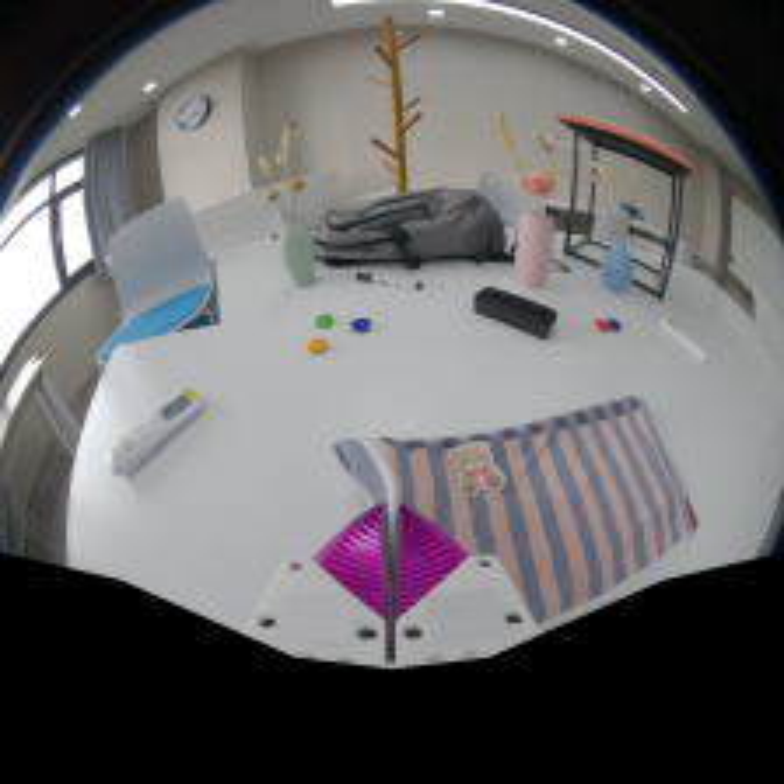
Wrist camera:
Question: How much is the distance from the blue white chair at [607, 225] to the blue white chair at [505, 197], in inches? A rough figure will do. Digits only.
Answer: 47

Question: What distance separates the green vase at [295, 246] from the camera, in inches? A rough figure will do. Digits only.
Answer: 21

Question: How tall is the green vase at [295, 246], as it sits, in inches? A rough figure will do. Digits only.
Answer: 5

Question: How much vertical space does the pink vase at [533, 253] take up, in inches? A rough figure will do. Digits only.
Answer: 6

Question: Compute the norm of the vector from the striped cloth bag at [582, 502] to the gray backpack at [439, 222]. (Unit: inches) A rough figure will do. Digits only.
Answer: 24

